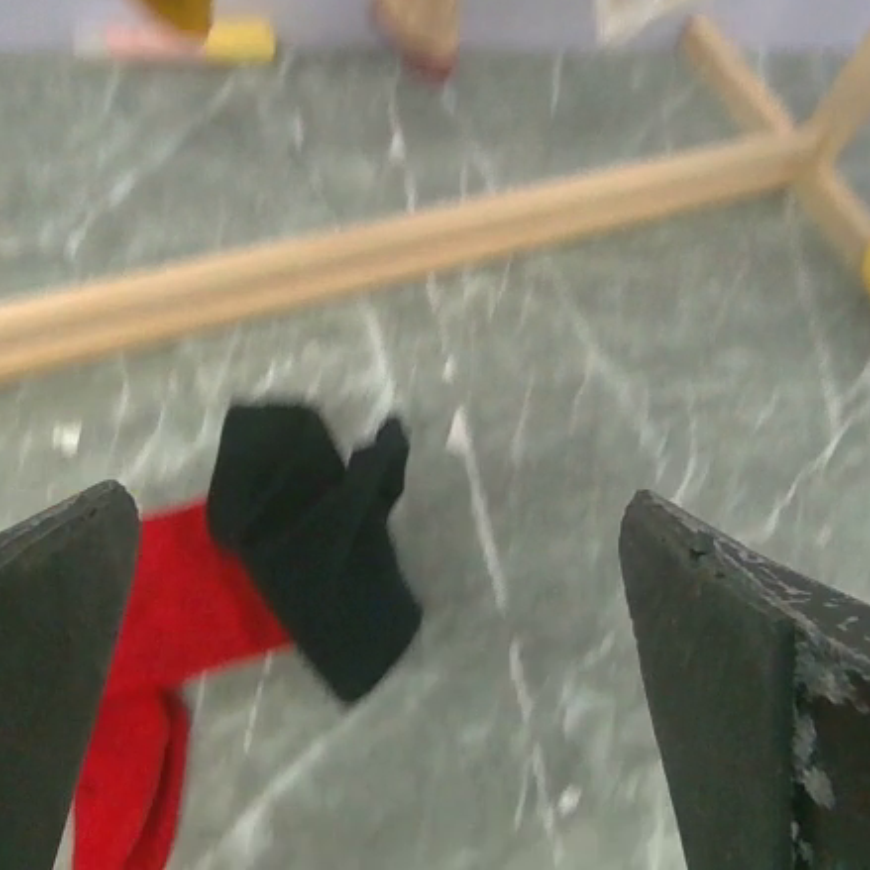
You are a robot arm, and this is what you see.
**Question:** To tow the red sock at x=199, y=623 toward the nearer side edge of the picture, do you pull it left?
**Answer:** yes

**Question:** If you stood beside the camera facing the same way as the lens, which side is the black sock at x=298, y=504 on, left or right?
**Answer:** left

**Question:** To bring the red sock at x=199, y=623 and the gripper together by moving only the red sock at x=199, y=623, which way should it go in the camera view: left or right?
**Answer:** right

